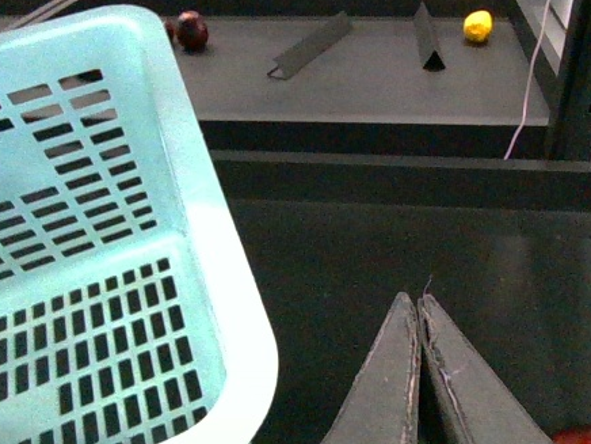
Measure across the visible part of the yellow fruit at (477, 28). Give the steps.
Physical span ~ 8.6 cm
Edges: (477, 10), (477, 44)
Span in pixels = 44 - 10 = 34 px
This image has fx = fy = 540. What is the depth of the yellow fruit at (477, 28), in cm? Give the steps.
Depth = focal length * physical span / span in pixels = 540 * 8.6 / 34 = 136.6 cm
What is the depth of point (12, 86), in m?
0.329
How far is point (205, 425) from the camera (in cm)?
17.2
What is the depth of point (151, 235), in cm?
43.9
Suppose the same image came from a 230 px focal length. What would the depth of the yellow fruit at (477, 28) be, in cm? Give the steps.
Depth = focal length * physical span / span in pixels = 230 * 8.6 / 34 = 58.2 cm
